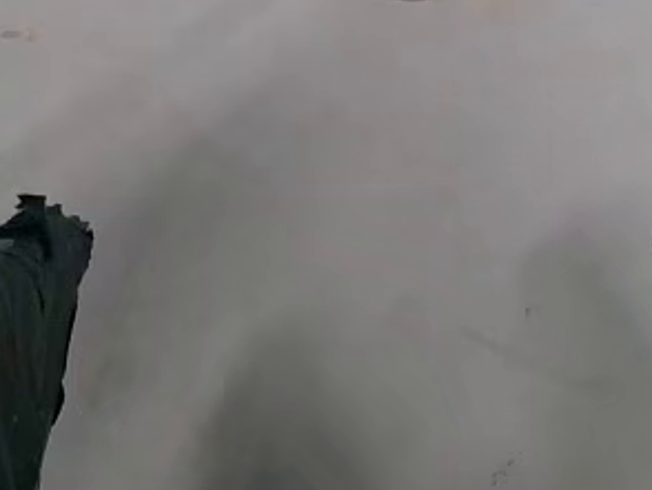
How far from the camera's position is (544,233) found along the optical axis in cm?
14.6

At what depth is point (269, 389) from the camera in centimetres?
13.0

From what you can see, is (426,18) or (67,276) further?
(426,18)

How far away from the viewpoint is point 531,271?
0.141 m

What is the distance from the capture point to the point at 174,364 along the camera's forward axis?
5.24 inches

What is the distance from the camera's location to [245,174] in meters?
0.158

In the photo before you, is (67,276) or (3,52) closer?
(67,276)

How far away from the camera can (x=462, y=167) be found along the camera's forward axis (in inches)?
6.17

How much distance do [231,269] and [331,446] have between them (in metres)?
0.035

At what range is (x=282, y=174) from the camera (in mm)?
158

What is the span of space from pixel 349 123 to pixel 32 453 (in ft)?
0.322

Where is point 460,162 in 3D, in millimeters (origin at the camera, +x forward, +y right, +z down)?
(158, 24, -15)

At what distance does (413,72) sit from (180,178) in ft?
0.170

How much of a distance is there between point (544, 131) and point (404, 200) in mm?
31

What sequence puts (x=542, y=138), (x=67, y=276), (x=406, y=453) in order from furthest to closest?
(x=542, y=138) > (x=406, y=453) > (x=67, y=276)

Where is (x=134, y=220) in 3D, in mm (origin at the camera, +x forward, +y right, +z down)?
(152, -34, -4)

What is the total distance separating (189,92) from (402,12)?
5.0 centimetres

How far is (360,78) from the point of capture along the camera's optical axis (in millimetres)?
174

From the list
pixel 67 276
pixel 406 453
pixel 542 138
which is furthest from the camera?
pixel 542 138

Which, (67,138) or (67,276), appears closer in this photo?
(67,276)

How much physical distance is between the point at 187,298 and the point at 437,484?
0.048 m

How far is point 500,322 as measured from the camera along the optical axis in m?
0.136

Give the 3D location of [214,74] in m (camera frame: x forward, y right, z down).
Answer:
(0.176, -0.023, -0.035)
